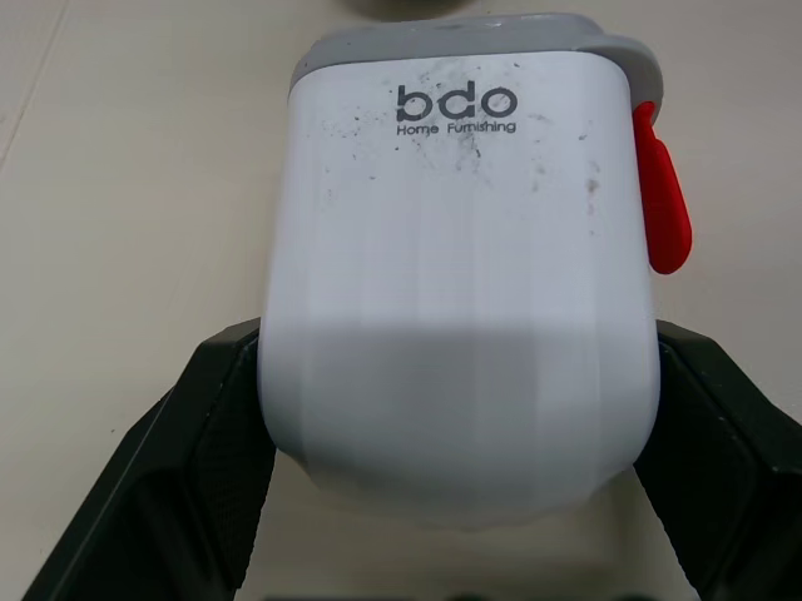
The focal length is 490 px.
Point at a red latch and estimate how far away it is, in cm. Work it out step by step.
Pixel: (669, 237)
Edges: (653, 102), (673, 271)
Size in pixels = sqrt((673 - 653)^2 + (271 - 102)^2) = 170 px
True size: about 3.1 cm
Distance = focal length * true size / size in pixels = 490 * 3.1 / 170 = 8.9 cm
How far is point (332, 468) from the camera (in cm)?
7.0
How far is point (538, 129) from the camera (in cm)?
7.6
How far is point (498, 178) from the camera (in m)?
0.074
